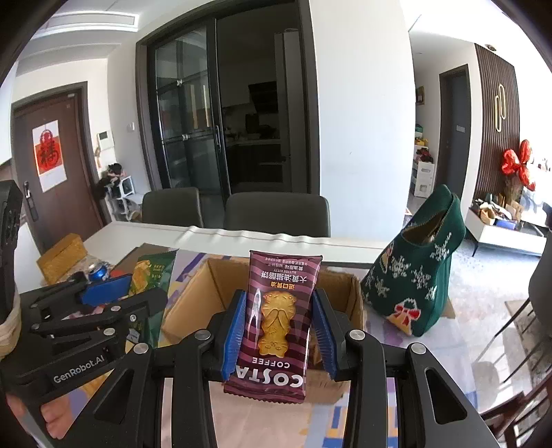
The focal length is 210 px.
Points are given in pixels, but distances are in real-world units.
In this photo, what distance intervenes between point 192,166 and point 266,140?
1850 mm

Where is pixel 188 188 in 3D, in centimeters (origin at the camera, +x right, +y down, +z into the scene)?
(-40.6, -21.9, 87.9)

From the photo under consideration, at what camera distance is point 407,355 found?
0.204 ft

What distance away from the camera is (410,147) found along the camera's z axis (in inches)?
40.57

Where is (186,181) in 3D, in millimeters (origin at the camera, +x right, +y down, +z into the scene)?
(-846, -508, 1764)

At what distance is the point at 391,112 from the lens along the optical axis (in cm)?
96.2

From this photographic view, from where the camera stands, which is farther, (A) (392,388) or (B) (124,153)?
(B) (124,153)

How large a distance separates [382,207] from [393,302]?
113.0cm

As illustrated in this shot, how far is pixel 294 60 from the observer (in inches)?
41.80

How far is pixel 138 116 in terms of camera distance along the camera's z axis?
1.381m

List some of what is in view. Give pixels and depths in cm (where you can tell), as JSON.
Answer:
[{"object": "yellow box", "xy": [62, 257]}, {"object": "green packet", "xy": [152, 279], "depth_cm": 14.8}, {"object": "maroon Costa Coffee biscuit packet", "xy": [276, 324], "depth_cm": 10.0}]

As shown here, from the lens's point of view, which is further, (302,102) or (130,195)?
(130,195)

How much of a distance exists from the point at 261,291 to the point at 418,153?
12.539 feet

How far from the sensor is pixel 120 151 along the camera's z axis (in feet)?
5.290

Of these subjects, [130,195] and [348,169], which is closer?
[348,169]

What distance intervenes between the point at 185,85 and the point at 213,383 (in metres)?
1.882

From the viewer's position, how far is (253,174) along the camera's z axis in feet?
11.380

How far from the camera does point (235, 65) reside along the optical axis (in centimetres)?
272.3
